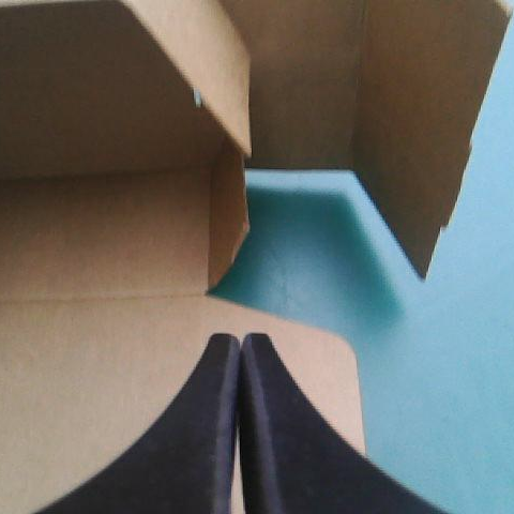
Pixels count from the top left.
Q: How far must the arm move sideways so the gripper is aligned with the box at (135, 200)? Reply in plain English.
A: The lateral move that lines the hand up with the box at (135, 200) is 77 millimetres to the left.
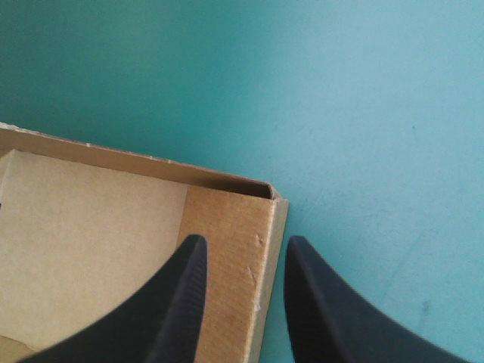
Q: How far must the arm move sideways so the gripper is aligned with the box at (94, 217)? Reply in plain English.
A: The lateral move that lines the hand up with the box at (94, 217) is 139 millimetres to the left.
